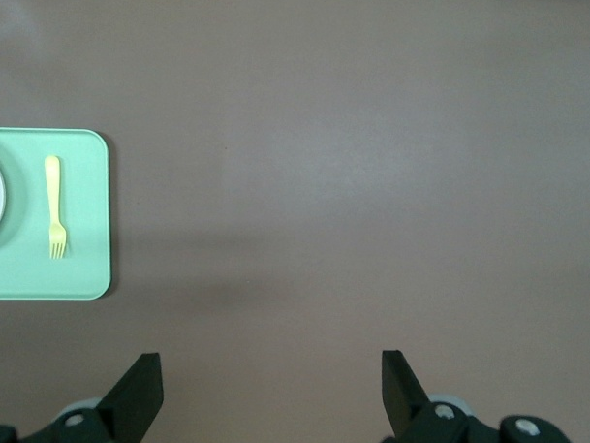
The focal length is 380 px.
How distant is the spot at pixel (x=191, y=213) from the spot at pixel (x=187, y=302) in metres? 0.143
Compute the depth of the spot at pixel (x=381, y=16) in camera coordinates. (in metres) 0.578
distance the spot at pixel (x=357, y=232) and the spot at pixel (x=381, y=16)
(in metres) 0.338
